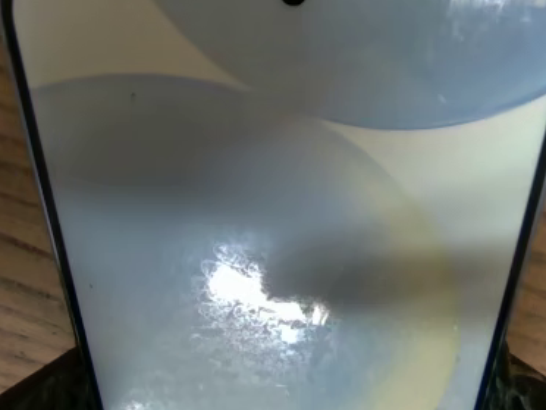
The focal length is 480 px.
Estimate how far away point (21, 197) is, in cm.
8.0
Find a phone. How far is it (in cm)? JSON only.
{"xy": [294, 100], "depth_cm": 6.1}
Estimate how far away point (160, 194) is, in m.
0.067
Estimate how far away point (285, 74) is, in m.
0.059
